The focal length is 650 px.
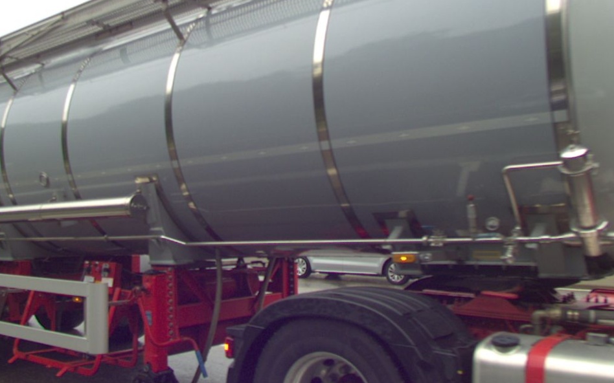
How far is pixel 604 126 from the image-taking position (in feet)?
9.77

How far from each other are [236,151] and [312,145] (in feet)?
1.87

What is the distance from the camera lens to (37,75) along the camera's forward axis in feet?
18.7

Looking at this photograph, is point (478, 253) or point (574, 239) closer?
point (574, 239)

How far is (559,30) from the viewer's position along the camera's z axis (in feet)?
9.95

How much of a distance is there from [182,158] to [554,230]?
237 centimetres

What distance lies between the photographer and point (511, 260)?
336 cm

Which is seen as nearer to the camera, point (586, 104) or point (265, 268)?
point (586, 104)

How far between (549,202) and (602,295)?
5.47ft

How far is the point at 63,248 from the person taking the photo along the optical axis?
6.02m

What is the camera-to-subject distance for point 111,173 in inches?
190

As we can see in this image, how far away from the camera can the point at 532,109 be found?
10.2 feet

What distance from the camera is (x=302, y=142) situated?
150 inches

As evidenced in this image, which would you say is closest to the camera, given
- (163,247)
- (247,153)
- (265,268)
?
(247,153)

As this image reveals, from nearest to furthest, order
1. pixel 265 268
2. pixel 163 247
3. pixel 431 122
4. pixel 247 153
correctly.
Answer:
1. pixel 431 122
2. pixel 247 153
3. pixel 163 247
4. pixel 265 268

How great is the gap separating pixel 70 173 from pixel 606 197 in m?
3.82

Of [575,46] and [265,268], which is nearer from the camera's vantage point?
[575,46]

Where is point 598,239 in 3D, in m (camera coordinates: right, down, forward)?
(1.32, 0.22, 3.13)

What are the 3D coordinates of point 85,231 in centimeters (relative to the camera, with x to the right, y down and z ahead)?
(-190, 33, 534)

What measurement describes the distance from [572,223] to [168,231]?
9.22 ft

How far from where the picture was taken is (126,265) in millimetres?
7280

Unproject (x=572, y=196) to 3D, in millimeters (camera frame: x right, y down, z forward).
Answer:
(1158, 27, 3004)

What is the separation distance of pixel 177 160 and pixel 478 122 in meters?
2.07
